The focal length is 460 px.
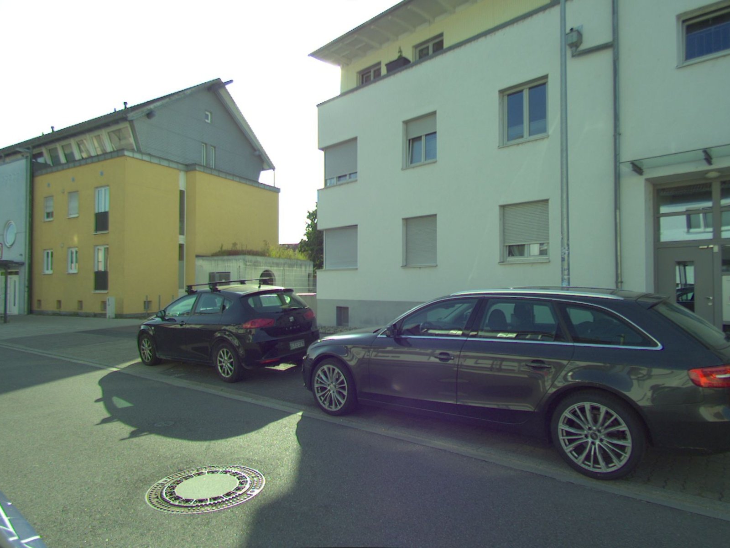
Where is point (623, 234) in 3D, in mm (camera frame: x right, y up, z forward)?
(5111, 760, 9146)

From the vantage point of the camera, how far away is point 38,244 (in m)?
24.4

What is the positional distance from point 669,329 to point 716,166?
266 inches

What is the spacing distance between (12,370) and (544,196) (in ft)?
36.6

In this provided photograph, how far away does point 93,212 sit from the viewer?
22.0 meters

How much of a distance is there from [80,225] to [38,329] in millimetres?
8217

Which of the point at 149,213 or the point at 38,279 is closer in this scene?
the point at 149,213

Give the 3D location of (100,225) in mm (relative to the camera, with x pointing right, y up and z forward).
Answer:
(-12799, 2255, 21684)

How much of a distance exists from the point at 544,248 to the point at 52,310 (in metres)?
24.5

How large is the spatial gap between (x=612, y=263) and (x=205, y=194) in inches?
808

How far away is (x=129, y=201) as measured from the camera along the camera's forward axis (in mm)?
21070

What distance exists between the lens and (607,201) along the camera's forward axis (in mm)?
9366

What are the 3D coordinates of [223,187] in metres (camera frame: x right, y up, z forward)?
(-7.95, 4.75, 25.35)

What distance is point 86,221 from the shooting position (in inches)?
875

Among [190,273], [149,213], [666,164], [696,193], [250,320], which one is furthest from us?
[190,273]

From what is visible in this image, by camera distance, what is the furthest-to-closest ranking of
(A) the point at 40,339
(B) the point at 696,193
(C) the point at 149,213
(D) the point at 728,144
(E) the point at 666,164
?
(C) the point at 149,213
(A) the point at 40,339
(B) the point at 696,193
(E) the point at 666,164
(D) the point at 728,144

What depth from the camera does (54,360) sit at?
368 inches

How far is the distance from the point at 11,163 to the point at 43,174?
2664 millimetres

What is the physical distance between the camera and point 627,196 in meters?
9.14

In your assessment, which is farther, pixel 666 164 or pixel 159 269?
pixel 159 269

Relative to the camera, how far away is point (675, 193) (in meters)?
11.5

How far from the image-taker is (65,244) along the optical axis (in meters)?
23.1

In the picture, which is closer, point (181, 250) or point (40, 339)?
point (40, 339)
